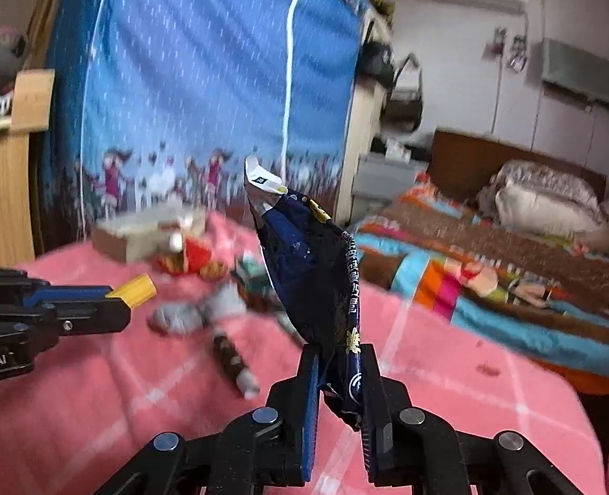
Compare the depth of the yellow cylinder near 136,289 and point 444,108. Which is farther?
Point 444,108.
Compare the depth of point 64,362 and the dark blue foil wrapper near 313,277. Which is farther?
Point 64,362.
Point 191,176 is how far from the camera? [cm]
89.4 centimeters.
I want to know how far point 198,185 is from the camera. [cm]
92.8 centimeters.
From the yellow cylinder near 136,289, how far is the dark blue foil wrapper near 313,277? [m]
0.100 meters.
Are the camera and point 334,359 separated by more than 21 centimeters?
No.
